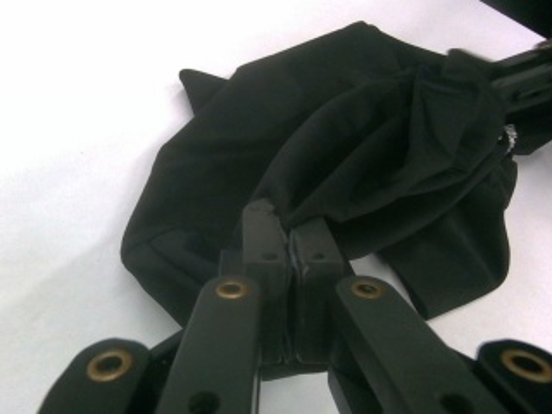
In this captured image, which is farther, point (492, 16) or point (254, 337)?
point (492, 16)

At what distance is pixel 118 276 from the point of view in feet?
0.514

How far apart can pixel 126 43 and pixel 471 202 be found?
9.24 inches

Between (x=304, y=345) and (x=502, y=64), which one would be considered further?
(x=502, y=64)

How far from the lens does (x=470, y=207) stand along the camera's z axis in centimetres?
21.9

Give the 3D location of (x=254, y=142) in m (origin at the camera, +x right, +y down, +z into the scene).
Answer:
(-0.012, -0.034, 0.198)

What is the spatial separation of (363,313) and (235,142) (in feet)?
0.470

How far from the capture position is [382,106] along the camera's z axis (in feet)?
0.622

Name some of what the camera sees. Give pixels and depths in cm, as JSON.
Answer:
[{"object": "cloth", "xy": [357, 137], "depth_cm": 18.0}]

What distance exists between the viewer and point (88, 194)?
0.570 ft

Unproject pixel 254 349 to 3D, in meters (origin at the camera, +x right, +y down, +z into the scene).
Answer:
(-0.003, 0.022, 0.058)

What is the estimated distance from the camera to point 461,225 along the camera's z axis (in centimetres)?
21.5

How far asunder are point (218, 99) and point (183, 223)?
7.6cm

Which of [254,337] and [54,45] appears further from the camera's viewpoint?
[54,45]

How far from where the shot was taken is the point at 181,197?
6.96 inches

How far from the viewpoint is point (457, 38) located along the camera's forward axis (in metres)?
0.384

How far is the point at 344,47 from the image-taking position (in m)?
0.251

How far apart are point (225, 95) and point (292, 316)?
153mm
